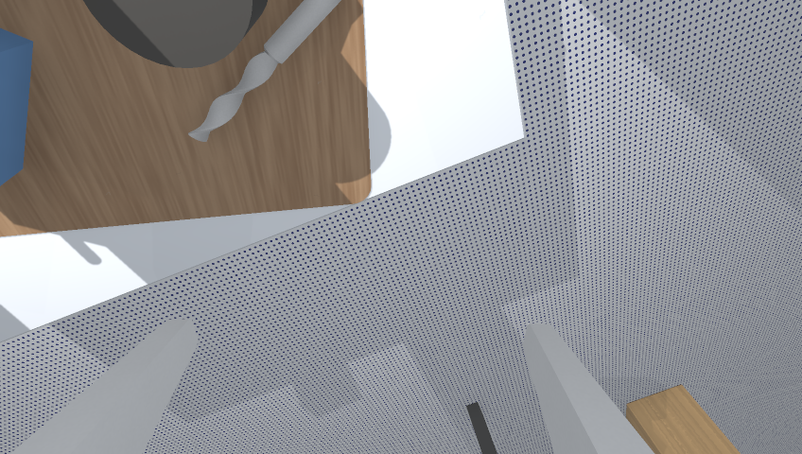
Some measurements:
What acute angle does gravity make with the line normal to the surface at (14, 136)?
Around 90°.
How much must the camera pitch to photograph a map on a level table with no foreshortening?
Around 36°.
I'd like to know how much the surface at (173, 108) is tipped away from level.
Around 0°.
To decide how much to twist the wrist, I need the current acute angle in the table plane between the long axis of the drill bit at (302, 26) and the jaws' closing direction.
Around 41°.
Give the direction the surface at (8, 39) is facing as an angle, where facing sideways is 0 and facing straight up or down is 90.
Around 0°.
